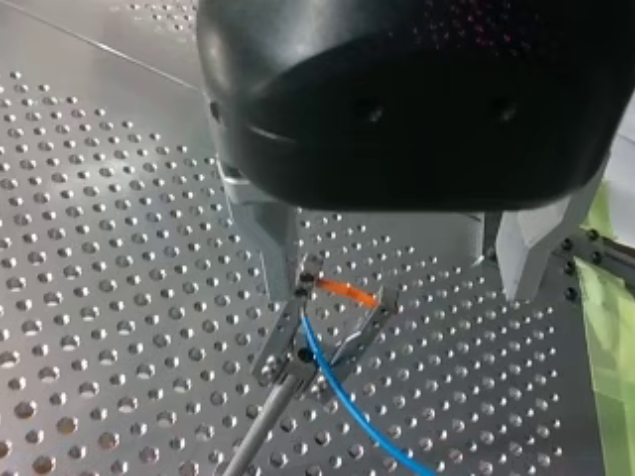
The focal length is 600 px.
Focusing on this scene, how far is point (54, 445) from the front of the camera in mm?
281

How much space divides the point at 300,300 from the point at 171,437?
153 mm

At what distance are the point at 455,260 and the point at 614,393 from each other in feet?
0.48

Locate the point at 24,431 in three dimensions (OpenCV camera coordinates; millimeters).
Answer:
(-133, 88, 281)

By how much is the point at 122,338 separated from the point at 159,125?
0.584 ft

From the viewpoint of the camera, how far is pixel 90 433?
0.951 ft

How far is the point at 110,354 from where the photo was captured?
0.32 m

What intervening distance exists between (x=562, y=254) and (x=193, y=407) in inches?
13.55

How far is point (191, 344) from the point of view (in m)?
0.34

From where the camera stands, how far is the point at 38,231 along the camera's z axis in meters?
0.35

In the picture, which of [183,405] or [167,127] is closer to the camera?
[183,405]

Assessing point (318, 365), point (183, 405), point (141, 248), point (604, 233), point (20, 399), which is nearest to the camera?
point (318, 365)

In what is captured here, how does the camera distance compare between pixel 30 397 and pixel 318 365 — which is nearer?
pixel 318 365

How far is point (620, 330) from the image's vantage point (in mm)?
464

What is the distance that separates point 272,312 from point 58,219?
13.5 centimetres

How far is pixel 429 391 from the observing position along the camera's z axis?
0.37m

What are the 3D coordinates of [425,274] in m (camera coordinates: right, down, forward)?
(0.079, 0.027, 0.435)

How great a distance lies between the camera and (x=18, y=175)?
375 mm

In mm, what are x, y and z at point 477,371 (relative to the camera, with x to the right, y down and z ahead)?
(106, 89, 392)

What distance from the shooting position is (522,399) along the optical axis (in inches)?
15.30

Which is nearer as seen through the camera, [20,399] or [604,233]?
[20,399]

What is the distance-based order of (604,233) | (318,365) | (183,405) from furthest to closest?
(604,233)
(183,405)
(318,365)

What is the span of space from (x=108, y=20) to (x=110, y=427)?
1.132ft
